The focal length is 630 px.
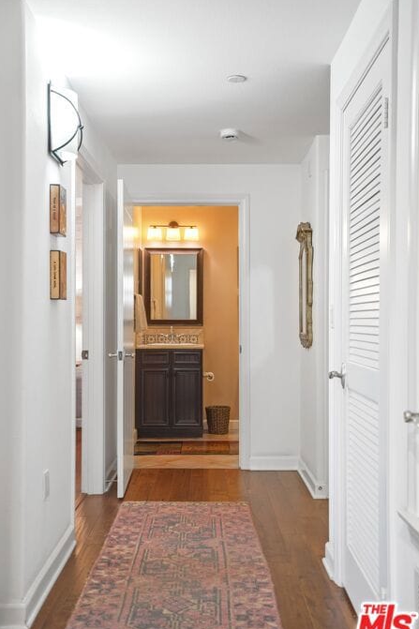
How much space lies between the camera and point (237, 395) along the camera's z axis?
23.0 feet

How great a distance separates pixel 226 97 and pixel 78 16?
46.3 inches

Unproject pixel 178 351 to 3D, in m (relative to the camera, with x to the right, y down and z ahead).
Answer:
(-0.31, 0.37, 6.32)

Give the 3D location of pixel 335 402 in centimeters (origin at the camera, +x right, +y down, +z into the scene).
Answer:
(58, 41, 295)

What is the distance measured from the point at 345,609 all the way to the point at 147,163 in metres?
3.69

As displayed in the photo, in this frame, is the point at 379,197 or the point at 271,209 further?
the point at 271,209

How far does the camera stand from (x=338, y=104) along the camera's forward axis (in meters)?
2.92

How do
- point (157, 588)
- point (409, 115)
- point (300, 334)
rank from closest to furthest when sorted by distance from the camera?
point (409, 115) < point (157, 588) < point (300, 334)

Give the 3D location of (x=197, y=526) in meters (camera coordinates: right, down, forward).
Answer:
(-0.07, 1.23, 3.68)

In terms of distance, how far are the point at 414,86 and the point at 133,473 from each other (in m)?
3.89

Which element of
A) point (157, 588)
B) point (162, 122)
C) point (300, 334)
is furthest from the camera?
point (300, 334)

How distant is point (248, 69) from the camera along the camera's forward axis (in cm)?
324

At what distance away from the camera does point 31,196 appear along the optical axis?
260cm

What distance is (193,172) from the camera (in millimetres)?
5195

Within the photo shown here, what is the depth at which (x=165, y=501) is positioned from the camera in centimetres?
419

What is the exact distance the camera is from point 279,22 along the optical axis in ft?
8.92

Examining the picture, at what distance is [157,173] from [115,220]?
1.85ft

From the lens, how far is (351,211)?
2691 millimetres

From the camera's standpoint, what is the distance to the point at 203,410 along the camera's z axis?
23.0 ft

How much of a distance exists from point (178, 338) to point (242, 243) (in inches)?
77.3

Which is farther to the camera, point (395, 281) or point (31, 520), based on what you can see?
point (31, 520)

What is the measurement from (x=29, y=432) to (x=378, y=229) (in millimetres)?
1574

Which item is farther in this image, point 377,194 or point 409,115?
point 377,194
